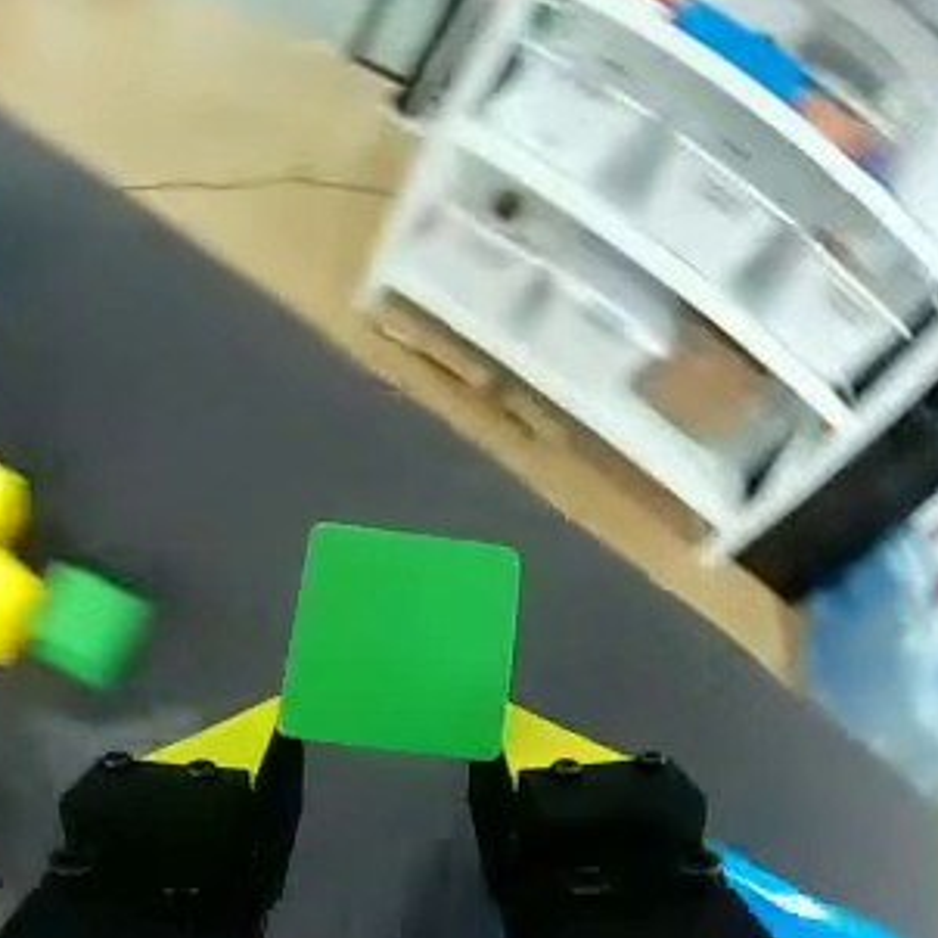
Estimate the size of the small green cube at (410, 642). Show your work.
Actual size: about 3.0 cm
Opposite edges: (292, 628), (514, 656)
Size in the image = sqrt((514 - 292)^2 + (656 - 628)^2) = 224 px
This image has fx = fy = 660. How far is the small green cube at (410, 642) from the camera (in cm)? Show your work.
Depth = focal length * actual size / size in the image = 660 * 3.0 / 224 = 8.8 cm
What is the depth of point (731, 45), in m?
0.930
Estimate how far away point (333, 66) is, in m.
2.629
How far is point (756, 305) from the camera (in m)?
1.214
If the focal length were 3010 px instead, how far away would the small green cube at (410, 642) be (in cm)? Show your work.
Depth = focal length * actual size / size in the image = 3010 * 3.0 / 224 = 40.3 cm
